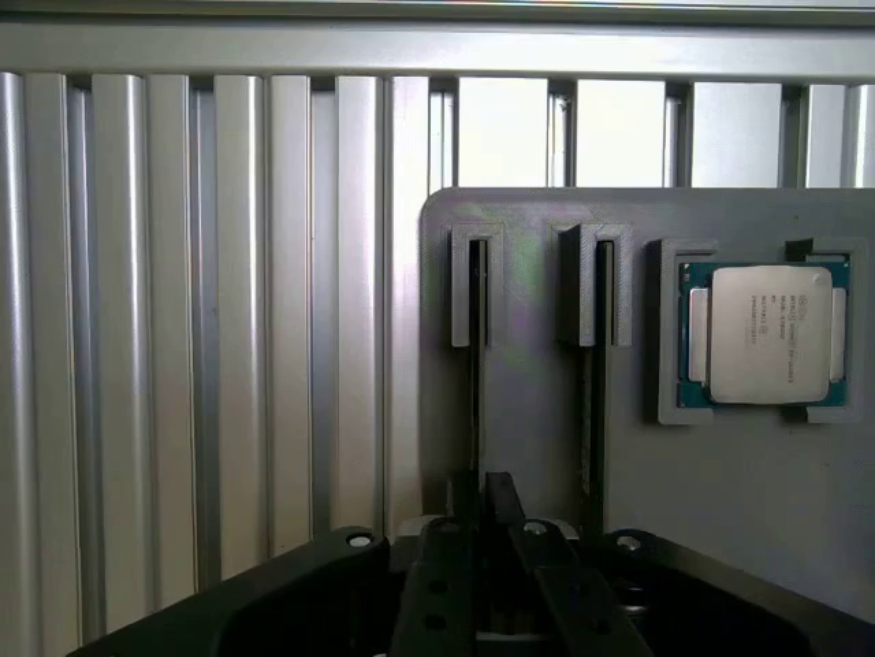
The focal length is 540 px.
the processor chip located at <763, 334> real width: 1.5 inches
Euclidean distance the grey holder located at <532, 412> to the ram located at <475, 342>: 1.3 inches
